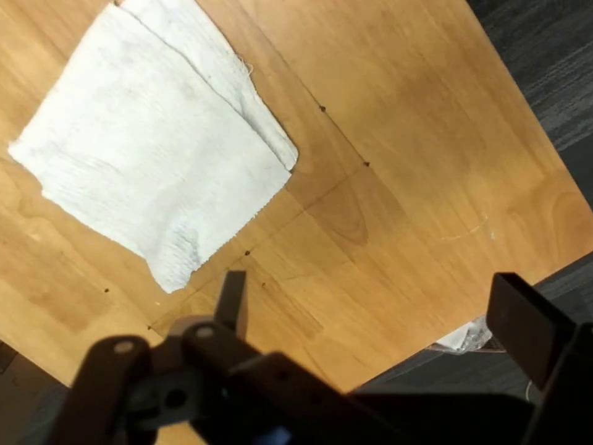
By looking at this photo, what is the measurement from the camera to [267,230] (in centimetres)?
46.2

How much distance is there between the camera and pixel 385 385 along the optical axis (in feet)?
5.375

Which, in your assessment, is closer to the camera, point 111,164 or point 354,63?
point 354,63

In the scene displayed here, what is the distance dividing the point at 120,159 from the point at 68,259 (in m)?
0.134

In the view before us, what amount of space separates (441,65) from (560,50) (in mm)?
1012

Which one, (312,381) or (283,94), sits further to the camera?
(283,94)

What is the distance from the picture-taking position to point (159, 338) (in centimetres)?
52.3

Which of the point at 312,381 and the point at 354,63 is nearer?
the point at 312,381

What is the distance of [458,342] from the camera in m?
1.161

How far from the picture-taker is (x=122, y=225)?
1.499 ft

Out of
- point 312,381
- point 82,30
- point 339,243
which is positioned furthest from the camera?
point 339,243

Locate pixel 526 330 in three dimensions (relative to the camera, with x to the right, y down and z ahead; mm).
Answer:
(69, 33, 138)

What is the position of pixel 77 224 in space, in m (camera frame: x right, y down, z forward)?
(-0.224, 0.002, 0.458)

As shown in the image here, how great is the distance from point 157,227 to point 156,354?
36.4 cm

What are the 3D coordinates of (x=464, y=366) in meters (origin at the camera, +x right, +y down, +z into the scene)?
(0.592, 0.508, 1.616)

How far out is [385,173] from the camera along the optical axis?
0.436m

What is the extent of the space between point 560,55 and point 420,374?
42.97 inches

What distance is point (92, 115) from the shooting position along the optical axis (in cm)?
40.9

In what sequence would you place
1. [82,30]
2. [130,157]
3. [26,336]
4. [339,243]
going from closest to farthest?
[82,30] → [130,157] → [339,243] → [26,336]

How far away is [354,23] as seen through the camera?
14.90 inches

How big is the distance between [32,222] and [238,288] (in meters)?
0.403

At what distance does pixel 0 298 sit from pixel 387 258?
42.8cm

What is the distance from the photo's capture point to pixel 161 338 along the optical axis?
523 millimetres
